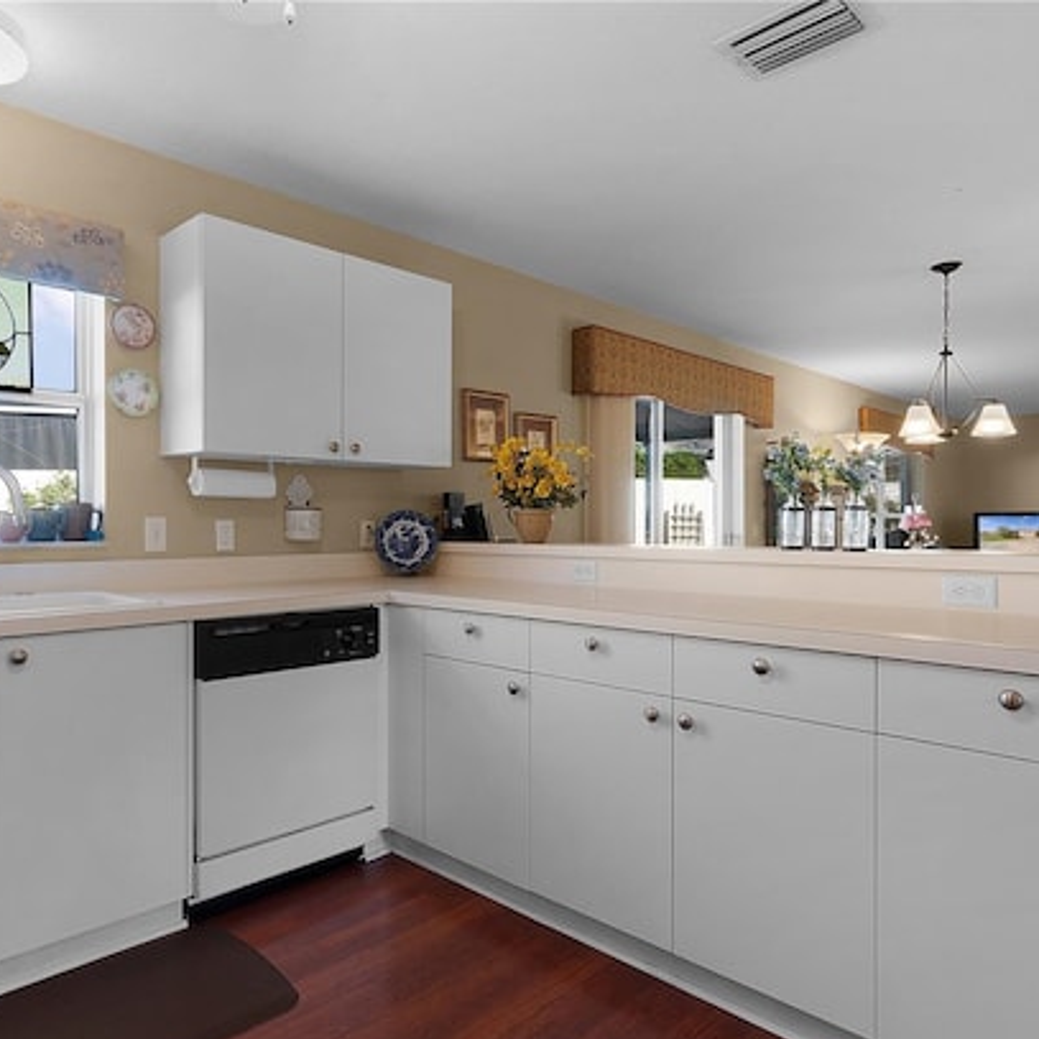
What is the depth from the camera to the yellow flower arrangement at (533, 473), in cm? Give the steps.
Opposite edges: (491, 473), (584, 473)
Actual size across the view ≈ 35.6 cm
Apparent size = 584 − 491 = 93 px
Focal length ≈ 830 px
Distance = focal length × actual size ÷ apparent size = 830 × 35.6 ÷ 93 = 317.7 cm
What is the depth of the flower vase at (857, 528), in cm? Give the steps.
Opposite edges: (858, 500), (858, 551)
Actual size across the view ≈ 14.6 cm
Apparent size = 551 − 500 = 51 px
Distance = focal length × actual size ÷ apparent size = 830 × 14.6 ÷ 51 = 237.6 cm
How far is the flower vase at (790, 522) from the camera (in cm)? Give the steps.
Opposite edges: (792, 501), (792, 549)
Actual size across the view ≈ 13.9 cm
Apparent size = 549 − 501 = 48 px
Distance = focal length × actual size ÷ apparent size = 830 × 13.9 ÷ 48 = 240.4 cm
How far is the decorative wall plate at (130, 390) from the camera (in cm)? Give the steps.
Opposite edges: (107, 393), (158, 393)
Actual size across the view ≈ 16.7 cm
Apparent size = 158 − 107 = 51 px
Distance = focal length × actual size ÷ apparent size = 830 × 16.7 ÷ 51 = 271.8 cm
